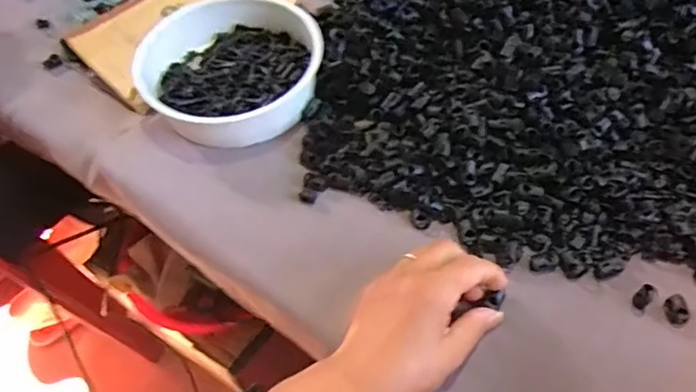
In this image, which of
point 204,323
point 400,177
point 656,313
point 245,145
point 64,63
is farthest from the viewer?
point 204,323

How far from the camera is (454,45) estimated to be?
509 mm

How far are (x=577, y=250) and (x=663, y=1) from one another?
251 mm

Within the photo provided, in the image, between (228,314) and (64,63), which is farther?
(228,314)

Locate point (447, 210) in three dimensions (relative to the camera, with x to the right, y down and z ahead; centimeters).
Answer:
(8.2, 1.2, 44.7)

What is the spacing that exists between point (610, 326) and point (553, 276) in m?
0.054

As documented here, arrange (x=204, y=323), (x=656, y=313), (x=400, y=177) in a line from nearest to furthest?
1. (x=656, y=313)
2. (x=400, y=177)
3. (x=204, y=323)

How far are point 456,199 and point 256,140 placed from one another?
0.608 feet

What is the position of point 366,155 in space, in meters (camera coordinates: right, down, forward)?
(0.018, -0.033, 0.479)

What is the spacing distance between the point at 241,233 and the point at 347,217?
0.090 metres

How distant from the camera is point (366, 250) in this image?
44.0cm

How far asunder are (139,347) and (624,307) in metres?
0.808

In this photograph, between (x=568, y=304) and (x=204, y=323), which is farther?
(x=204, y=323)

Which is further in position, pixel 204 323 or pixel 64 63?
pixel 204 323

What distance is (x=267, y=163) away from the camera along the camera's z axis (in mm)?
494

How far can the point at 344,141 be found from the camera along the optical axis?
489 mm

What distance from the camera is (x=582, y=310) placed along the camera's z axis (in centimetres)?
39.4

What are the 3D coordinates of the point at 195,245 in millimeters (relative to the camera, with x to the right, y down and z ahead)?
(-123, 42, 465)

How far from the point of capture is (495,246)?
16.46 inches

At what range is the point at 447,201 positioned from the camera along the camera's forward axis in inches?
17.67

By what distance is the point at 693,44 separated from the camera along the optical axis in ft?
1.550

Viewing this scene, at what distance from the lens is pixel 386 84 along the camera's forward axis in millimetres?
499

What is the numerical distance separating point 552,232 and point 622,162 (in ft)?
0.302
